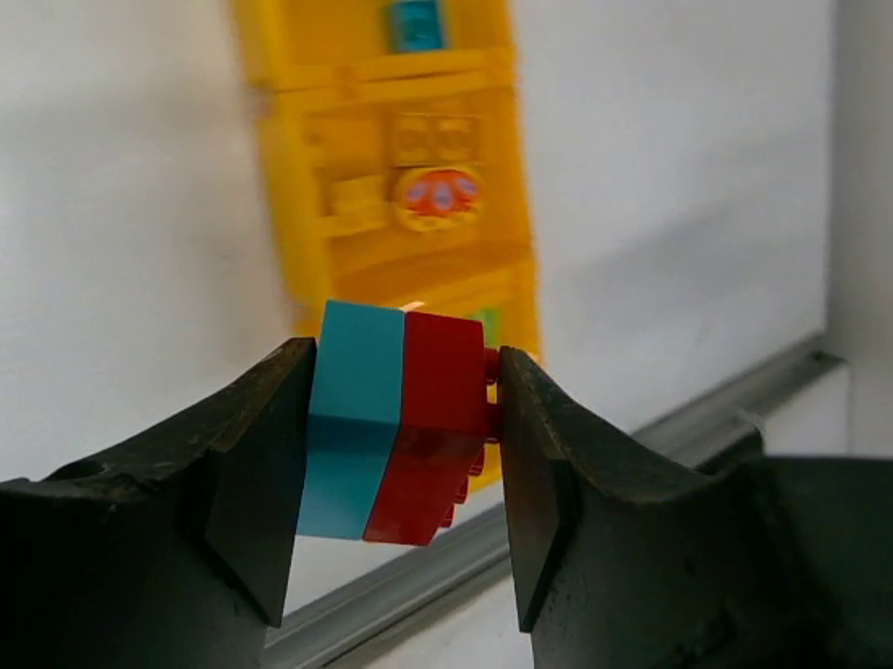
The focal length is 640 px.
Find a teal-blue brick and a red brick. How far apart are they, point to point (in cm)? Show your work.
Teal-blue brick: pixel (353, 409), depth ≈ 13.4 cm
Red brick: pixel (440, 409), depth ≈ 13.8 cm
Difference in the image plane ≈ 1.8 cm
Depth difference = 13.8 - 13.4 = 0.4 cm
Total distance = sqrt(difference in the image plane^2 + depth difference^2) = sqrt(1.8^2 + 0.4^2) = 1.8 cm
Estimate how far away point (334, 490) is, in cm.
14.8
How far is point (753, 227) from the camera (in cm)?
63.7
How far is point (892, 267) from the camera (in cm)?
71.5
